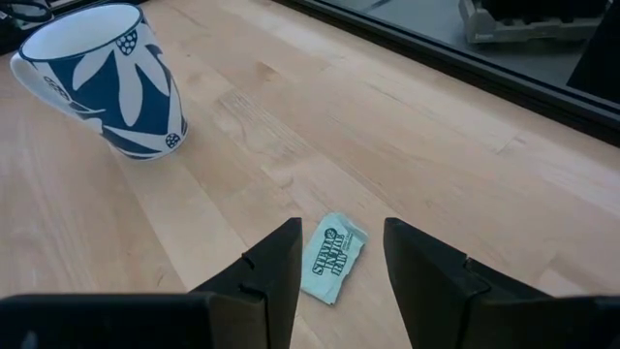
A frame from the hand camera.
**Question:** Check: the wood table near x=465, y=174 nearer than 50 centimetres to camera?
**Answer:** yes

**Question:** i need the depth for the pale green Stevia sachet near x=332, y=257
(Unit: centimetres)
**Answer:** Somewhere near 19.6 centimetres.

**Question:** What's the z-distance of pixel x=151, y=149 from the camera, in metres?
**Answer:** About 0.266 metres from the camera.

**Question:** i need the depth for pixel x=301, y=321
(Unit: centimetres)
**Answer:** Roughly 17.6 centimetres from the viewpoint.

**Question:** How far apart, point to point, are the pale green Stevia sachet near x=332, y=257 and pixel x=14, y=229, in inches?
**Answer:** Around 10.0 inches.

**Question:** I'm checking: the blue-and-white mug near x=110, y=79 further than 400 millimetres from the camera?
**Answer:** no

